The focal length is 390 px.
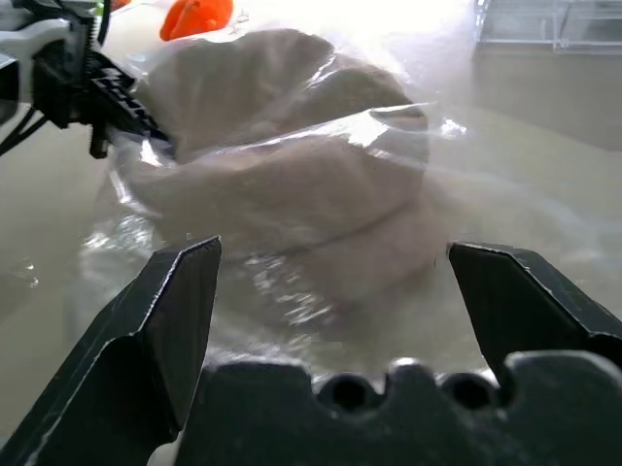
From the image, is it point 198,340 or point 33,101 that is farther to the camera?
point 33,101

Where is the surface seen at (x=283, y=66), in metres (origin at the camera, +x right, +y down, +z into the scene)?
(-0.016, -0.114, 0.261)

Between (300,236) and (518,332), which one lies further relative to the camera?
(300,236)

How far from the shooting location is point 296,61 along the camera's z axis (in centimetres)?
26.0

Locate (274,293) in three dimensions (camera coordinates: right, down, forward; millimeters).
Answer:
(-16, 30, 189)

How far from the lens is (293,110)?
25.1 cm

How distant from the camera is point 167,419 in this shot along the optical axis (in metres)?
0.06

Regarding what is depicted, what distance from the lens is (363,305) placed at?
0.19 metres

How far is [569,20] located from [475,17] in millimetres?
92

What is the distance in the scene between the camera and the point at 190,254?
81 mm

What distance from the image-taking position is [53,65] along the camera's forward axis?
0.22 m

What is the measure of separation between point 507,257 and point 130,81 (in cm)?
26.4

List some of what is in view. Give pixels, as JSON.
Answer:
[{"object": "cap", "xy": [282, 184]}]

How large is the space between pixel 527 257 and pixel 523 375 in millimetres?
30

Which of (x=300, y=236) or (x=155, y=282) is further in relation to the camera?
(x=300, y=236)

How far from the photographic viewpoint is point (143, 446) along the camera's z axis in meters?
0.06

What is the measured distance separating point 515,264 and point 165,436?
7.2 centimetres

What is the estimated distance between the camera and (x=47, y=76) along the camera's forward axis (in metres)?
0.22
